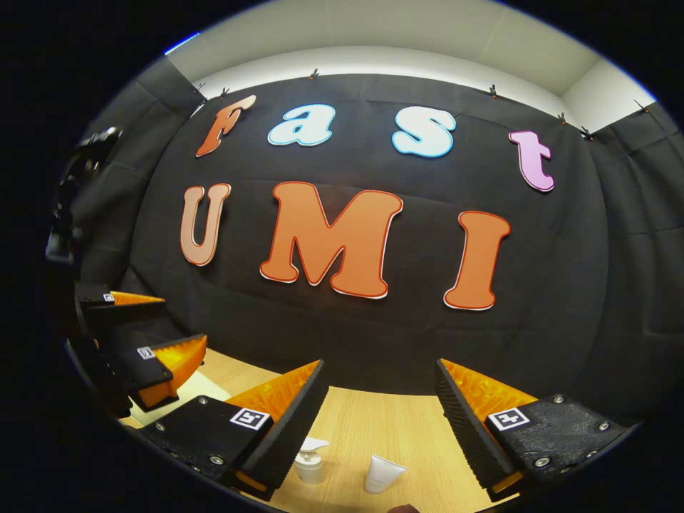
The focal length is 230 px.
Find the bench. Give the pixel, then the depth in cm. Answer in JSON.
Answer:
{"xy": [377, 420], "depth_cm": 44.3}

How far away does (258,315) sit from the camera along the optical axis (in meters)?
0.62

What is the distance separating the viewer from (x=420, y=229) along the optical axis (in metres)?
0.55

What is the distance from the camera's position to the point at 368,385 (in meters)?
0.58

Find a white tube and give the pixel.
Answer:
(380, 474)

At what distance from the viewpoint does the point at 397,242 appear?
1.833 feet

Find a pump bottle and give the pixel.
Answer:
(310, 463)

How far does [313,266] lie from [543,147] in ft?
3.05

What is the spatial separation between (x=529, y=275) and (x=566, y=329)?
0.31 meters

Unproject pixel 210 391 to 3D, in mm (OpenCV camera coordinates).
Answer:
(-389, 410, 446)

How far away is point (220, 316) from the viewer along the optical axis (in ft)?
2.13

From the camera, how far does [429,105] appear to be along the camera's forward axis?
572mm

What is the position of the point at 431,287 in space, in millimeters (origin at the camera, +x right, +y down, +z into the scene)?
(226, 90, 543)

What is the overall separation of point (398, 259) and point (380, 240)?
0.07 metres

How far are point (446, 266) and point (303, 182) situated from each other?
1.531ft

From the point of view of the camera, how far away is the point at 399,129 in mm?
585

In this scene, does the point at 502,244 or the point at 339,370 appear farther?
the point at 339,370

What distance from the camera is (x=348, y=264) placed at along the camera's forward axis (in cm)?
57.0

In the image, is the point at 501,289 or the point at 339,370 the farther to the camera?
the point at 339,370
